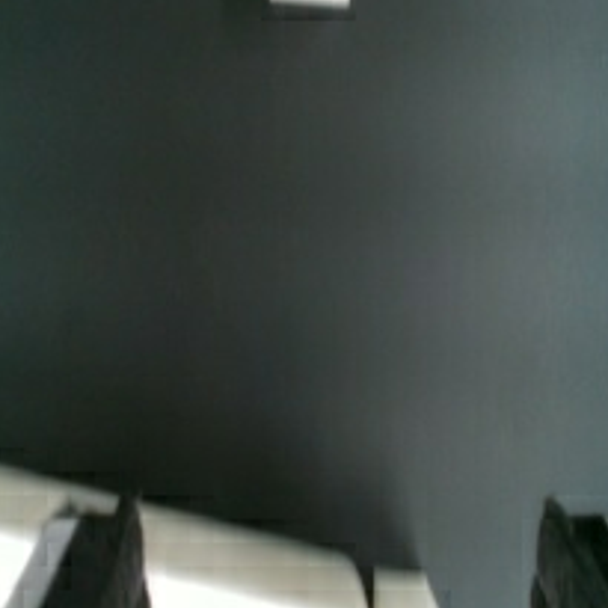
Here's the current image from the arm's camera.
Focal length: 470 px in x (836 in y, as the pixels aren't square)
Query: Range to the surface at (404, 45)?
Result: 181 mm.
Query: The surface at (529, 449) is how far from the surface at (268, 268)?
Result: 112 mm.
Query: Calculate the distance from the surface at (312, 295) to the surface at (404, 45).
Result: 65 mm.
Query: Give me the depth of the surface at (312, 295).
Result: 184 mm.
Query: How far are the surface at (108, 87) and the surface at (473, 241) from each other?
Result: 145 mm.
